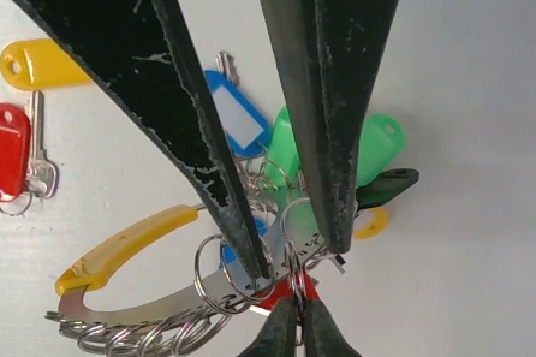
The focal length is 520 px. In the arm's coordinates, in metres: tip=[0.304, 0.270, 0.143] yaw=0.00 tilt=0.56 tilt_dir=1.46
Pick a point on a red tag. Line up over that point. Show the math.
Red tag: at (3, 161)
Going straight down, the gripper lands at: (283, 198)
Error right in the image ≈ -0.139 m
Error up in the image ≈ 0.022 m
Image right, in the arm's axes = (cos(yaw), sin(yaw)) = (cos(0.00), sin(0.00)) = (1.000, 0.000)
Image up, in the arm's axes = (-sin(yaw), cos(yaw)) = (0.000, 1.000)
Move = error right × image right + error up × image up = -0.139 × (1.000, 0.000) + 0.022 × (0.000, 1.000) = (-0.139, 0.022) m
Target = tip + move = (0.304, 0.270) + (-0.139, 0.022) = (0.165, 0.292) m
Distance to move = √((-0.139)² + 0.022²) = 0.141 m
Lined up before the move (within 0.02 m)? 0.141 ≥ 0.02, so no
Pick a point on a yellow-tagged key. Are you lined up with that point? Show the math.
Yellow-tagged key: at (37, 65)
Going straight down, the gripper lands at: (283, 198)
Error right in the image ≈ -0.115 m
Error up in the image ≈ 0.067 m
Image right, in the arm's axes = (cos(yaw), sin(yaw)) = (cos(0.00), sin(0.00)) = (1.000, 0.000)
Image up, in the arm's axes = (-sin(yaw), cos(yaw)) = (0.000, 1.000)
Move = error right × image right + error up × image up = -0.115 × (1.000, 0.000) + 0.067 × (0.000, 1.000) = (-0.115, 0.067) m
Target = tip + move = (0.304, 0.270) + (-0.115, 0.067) = (0.189, 0.337) m
Distance to move = √((-0.115)² + 0.067²) = 0.133 m
Lined up (within 0.02 m)? 0.133 ≥ 0.02, so no
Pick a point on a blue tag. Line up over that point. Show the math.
Blue tag: at (246, 128)
Going straight down, the gripper lands at: (283, 198)
Error right in the image ≈ -0.018 m
Error up in the image ≈ 0.037 m
Image right, in the arm's axes = (cos(yaw), sin(yaw)) = (cos(0.00), sin(0.00)) = (1.000, 0.000)
Image up, in the arm's axes = (-sin(yaw), cos(yaw)) = (0.000, 1.000)
Move = error right × image right + error up × image up = -0.018 × (1.000, 0.000) + 0.037 × (0.000, 1.000) = (-0.018, 0.037) m
Target = tip + move = (0.304, 0.270) + (-0.018, 0.037) = (0.286, 0.307) m
Distance to move = √((-0.018)² + 0.037²) = 0.041 m
Lined up before the move (within 0.02 m)? 0.041 ≥ 0.02, so no
